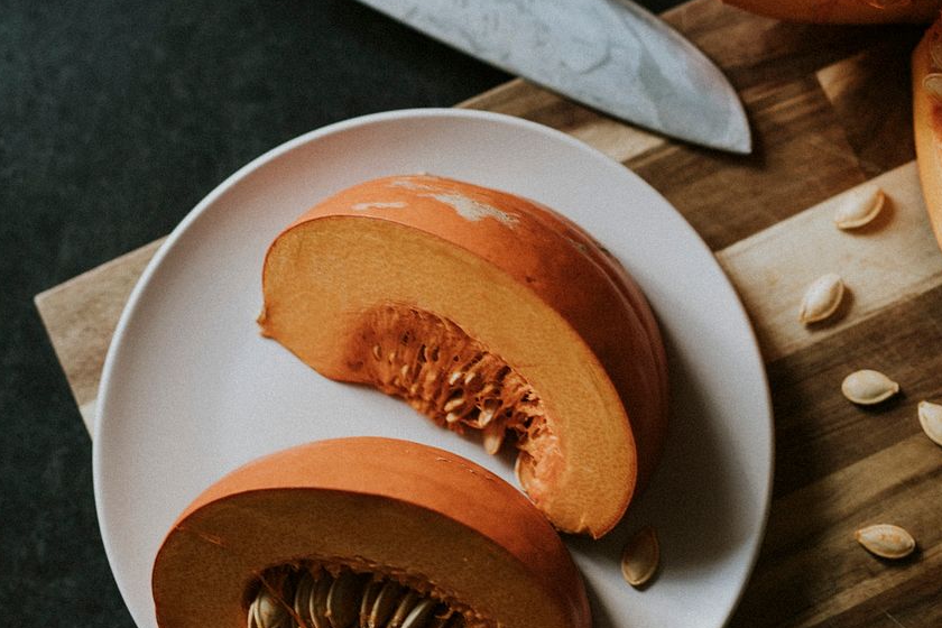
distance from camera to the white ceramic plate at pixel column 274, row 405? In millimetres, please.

721 mm

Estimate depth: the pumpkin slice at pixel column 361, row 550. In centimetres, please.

64.7 cm

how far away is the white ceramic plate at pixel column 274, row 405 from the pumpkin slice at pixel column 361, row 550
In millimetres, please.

89 mm

